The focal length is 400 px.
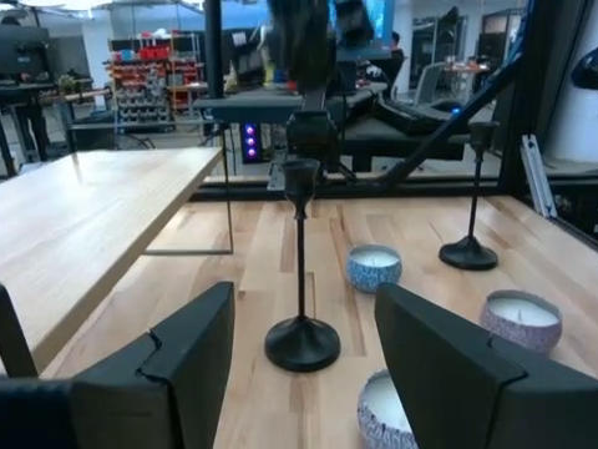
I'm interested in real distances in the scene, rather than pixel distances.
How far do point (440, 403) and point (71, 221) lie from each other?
11.57 inches

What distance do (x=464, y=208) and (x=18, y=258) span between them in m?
0.730

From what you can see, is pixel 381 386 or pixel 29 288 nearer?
pixel 29 288

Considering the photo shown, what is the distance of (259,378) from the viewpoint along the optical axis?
36.6cm

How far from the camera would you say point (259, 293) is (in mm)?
504

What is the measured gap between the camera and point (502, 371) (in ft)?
0.206

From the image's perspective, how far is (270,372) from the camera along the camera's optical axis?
37.5cm

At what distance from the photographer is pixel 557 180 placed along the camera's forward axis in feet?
2.782

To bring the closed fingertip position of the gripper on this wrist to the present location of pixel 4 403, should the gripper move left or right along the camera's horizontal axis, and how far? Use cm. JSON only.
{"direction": "left", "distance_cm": 2.7}

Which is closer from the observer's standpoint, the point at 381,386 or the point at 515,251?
the point at 381,386

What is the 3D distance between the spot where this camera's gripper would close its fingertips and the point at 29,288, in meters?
0.177

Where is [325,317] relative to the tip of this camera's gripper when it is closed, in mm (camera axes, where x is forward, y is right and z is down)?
(348, 27, 85)

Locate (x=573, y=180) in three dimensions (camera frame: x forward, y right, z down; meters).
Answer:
(0.847, 0.551, -0.089)

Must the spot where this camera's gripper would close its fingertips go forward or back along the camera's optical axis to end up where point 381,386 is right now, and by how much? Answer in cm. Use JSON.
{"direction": "forward", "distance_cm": 19.5}

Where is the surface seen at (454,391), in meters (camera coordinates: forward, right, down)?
(0.071, 0.027, 0.029)

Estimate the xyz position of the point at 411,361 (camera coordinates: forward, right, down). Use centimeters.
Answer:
(8.6, 2.4, 2.9)

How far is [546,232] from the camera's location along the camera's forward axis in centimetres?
68.3

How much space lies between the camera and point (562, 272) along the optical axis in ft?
1.829

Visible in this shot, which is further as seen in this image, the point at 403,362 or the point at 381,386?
the point at 381,386

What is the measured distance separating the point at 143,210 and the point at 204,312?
0.837 feet

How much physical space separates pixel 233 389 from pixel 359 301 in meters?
0.198

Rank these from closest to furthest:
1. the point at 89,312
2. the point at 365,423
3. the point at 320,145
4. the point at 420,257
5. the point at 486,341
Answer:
1. the point at 486,341
2. the point at 89,312
3. the point at 365,423
4. the point at 320,145
5. the point at 420,257

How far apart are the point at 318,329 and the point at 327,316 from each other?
5.3 cm

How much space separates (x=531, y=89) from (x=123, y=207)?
75.8 centimetres

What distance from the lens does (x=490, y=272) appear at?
0.557m

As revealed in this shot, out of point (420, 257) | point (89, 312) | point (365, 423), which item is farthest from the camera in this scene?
point (420, 257)

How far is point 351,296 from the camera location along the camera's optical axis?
1.646 ft
